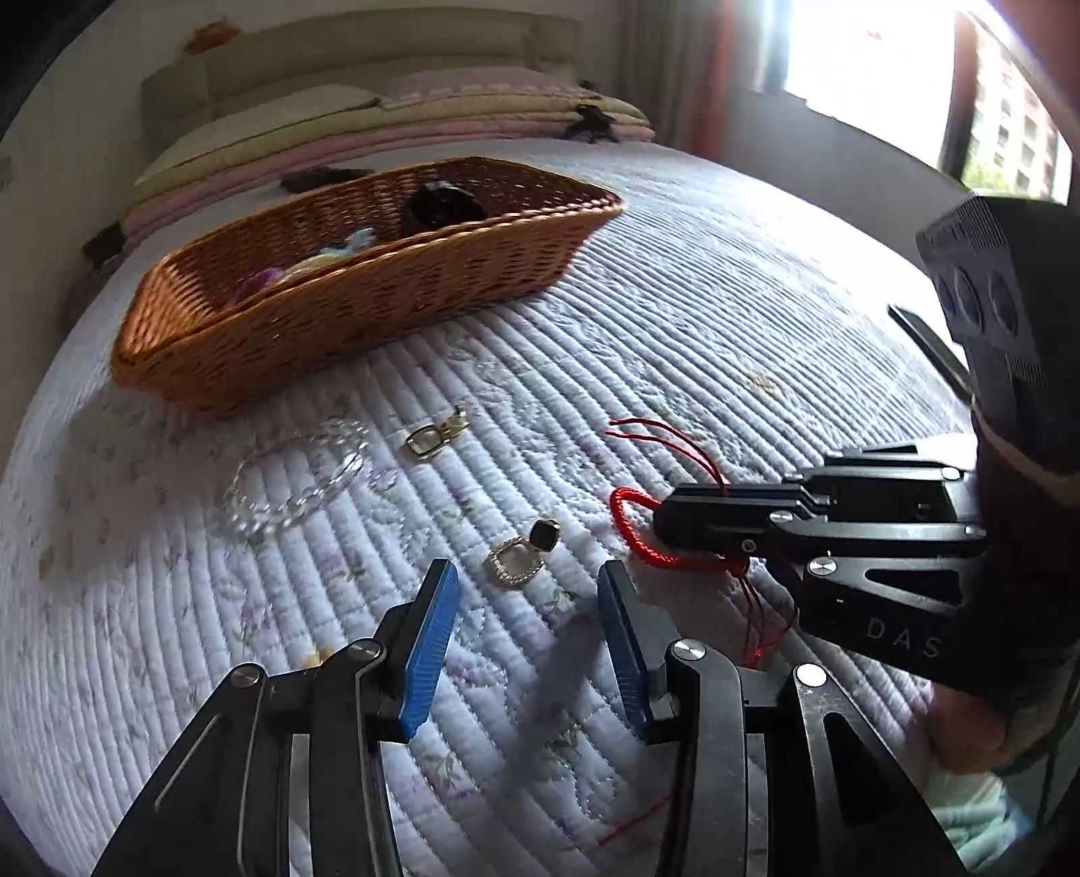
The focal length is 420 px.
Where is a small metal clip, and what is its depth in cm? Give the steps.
Position in the image: (429, 440)
Opposite edges: (411, 452), (466, 411)
Span in pixels = sqrt((466 - 411)^2 + (452 - 411)^2) = 69 px
Real span: about 2.9 cm
Distance = focal length * real span / span in pixels = 420 * 2.9 / 69 = 17.7 cm
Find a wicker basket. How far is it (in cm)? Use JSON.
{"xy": [185, 345], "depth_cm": 11.0}
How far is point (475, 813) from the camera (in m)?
0.082
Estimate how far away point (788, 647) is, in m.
0.114
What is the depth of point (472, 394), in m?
0.185
